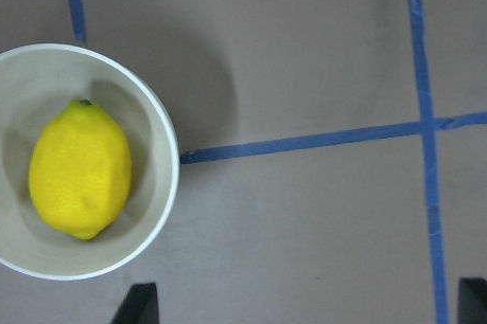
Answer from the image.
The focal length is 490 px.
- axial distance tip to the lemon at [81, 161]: 160 millimetres
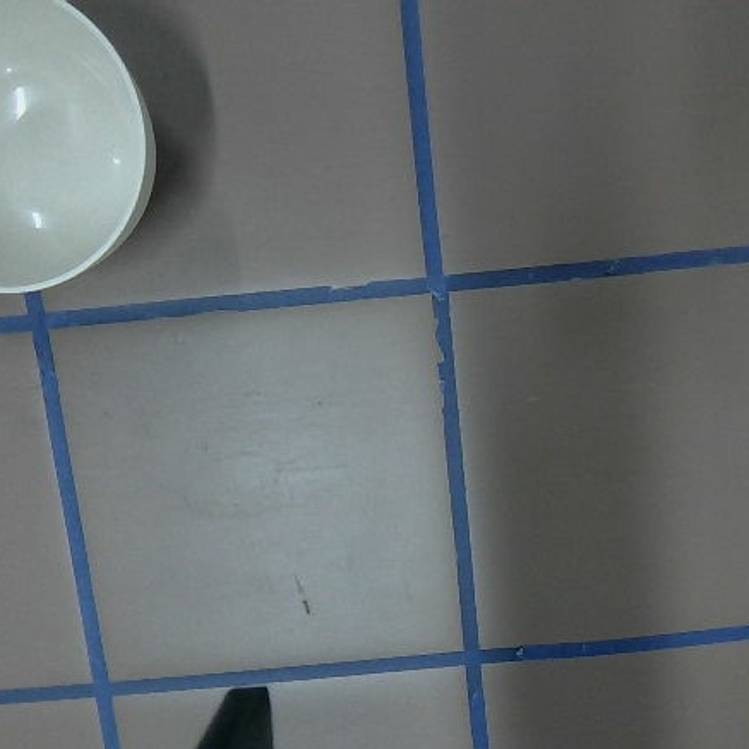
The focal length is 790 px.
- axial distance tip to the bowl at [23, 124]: 310 millimetres
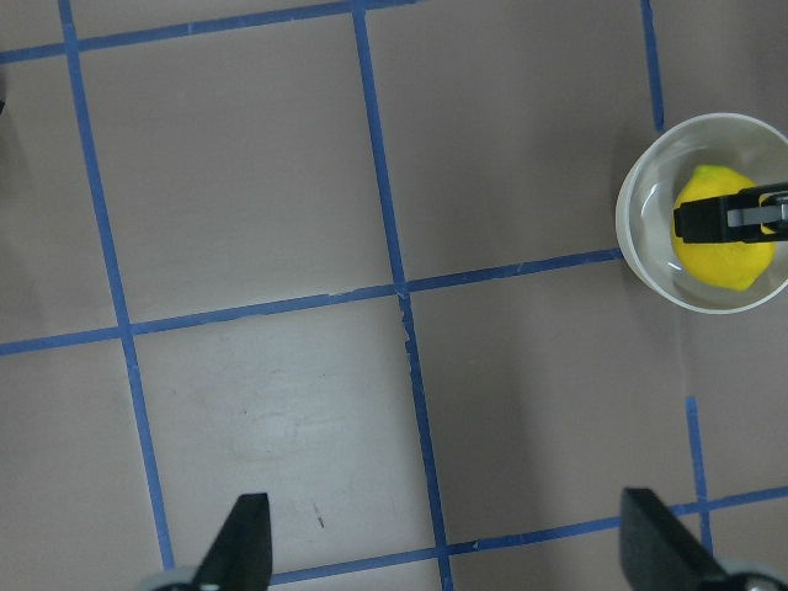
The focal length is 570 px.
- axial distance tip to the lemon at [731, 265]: 276 millimetres
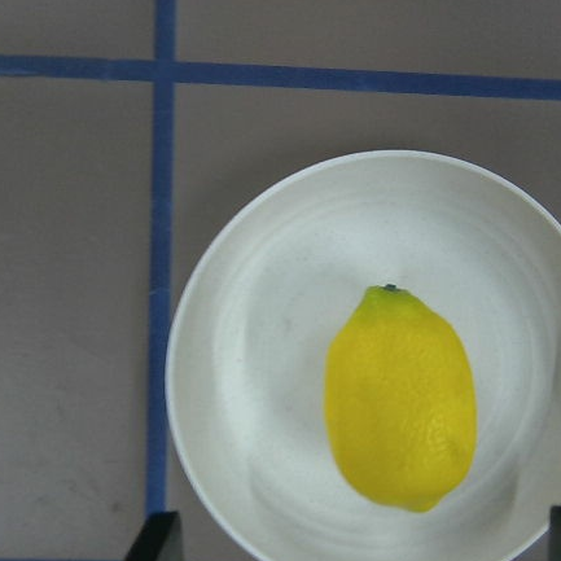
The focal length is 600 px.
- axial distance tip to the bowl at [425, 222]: 130 millimetres
